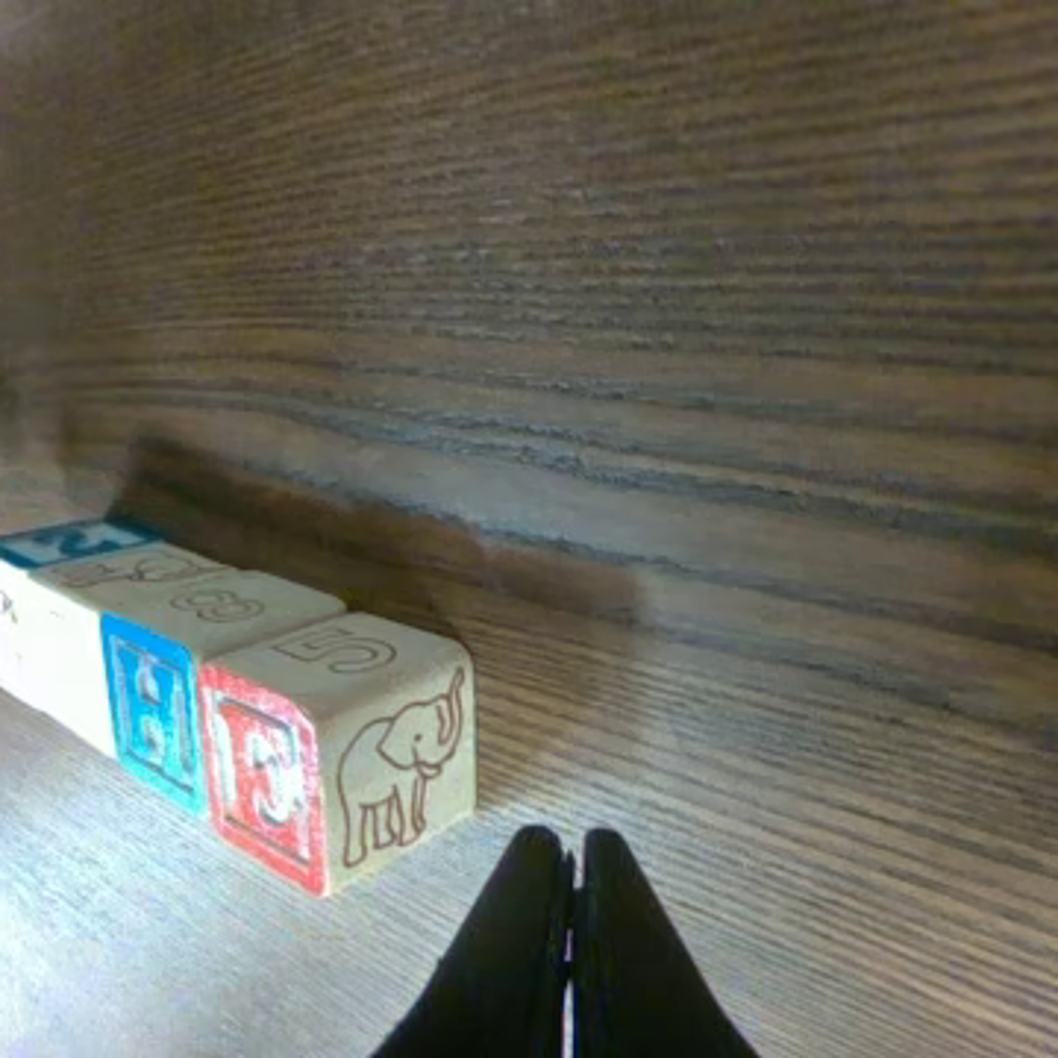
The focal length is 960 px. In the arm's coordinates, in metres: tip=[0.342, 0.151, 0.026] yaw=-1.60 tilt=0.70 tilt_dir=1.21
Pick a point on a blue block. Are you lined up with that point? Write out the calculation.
Blue block: at (145, 659)
Where the gripper would land if it went straight down: (751, 742)
Gap right in the picture ≈ -0.092 m
Gap up in the picture ≈ -0.001 m
Picture right, in the arm's axes = (cos(yaw), sin(yaw)) = (cos(-1.60), sin(-1.60)) = (-0.029, -1.000)
Picture up, in the arm's axes = (-sin(yaw), cos(yaw)) = (1.000, -0.029)
Move = gap right * picture right + gap up * picture up = -0.092 * (-0.029, -1.000) + (-0.001) * (1.000, -0.029) = (0.002, 0.092) m
Goal = tip + move = (0.342, 0.151) + (0.002, 0.092) = (0.344, 0.243) m
Distance to move = sqrt(0.002^2 + 0.092^2) = 0.092 m
Lined up (within 0.02 m)? 0.092 >= 0.02, so no
